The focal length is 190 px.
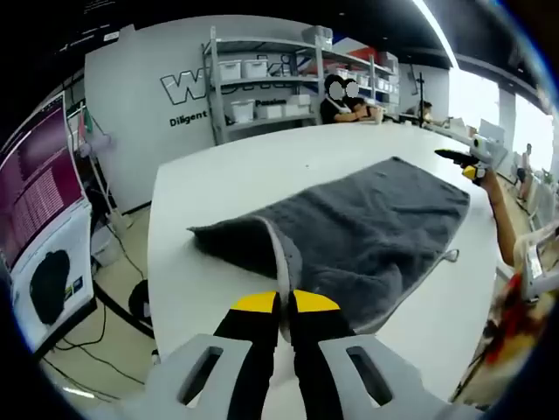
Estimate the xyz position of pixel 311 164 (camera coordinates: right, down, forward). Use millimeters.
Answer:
(89, -138, 562)

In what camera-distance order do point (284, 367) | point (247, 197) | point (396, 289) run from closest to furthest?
point (284, 367), point (396, 289), point (247, 197)

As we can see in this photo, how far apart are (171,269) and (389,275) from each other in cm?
33.1

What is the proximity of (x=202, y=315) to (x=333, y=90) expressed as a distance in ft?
6.388

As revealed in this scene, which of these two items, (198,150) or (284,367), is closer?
(284,367)

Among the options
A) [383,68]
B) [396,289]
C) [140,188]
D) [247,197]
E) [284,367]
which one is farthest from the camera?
[383,68]

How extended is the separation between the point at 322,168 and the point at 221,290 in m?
0.436

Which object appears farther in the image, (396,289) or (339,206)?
(339,206)

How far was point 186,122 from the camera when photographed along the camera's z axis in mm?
2038

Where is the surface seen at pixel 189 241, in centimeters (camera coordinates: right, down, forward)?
(-17.5, 5.9, 31.2)

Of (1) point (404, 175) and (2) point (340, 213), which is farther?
(1) point (404, 175)

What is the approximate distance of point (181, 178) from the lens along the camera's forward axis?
1.915ft

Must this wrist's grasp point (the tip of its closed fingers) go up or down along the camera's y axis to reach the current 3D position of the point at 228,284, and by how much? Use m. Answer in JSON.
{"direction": "down", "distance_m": 0.053}

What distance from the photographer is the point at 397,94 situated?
3280mm

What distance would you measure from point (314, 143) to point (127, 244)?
1.972 m

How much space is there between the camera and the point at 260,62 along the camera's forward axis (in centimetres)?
164.0

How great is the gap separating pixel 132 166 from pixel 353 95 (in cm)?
306.6

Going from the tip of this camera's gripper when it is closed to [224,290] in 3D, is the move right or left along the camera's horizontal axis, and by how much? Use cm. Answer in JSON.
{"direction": "left", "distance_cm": 7.5}

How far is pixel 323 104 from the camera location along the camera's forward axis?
1551 mm

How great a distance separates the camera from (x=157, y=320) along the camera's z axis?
6.91 inches

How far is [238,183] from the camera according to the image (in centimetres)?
49.5

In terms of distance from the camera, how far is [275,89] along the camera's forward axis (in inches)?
98.03

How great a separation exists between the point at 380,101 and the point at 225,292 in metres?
5.054

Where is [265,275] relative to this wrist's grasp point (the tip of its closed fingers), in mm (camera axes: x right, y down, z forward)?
(-22, 40, 119)

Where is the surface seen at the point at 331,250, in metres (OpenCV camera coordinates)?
(0.072, 0.061, 0.264)

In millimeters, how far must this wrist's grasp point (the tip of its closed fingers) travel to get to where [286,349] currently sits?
103

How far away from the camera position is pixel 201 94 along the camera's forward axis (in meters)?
1.959
